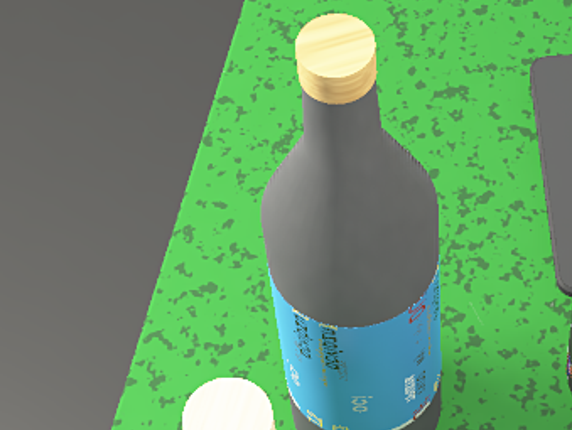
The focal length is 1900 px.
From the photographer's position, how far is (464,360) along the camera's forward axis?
0.975 meters

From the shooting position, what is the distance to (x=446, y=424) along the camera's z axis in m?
0.956

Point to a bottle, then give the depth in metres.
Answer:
(353, 257), 0.780 metres

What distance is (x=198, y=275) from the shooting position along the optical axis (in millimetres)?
1014

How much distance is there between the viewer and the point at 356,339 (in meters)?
0.828

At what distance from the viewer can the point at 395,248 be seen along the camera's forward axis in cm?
78.4

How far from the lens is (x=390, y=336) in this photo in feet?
2.730

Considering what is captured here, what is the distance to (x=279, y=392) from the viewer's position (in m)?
0.973

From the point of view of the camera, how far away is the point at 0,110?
74.31 inches
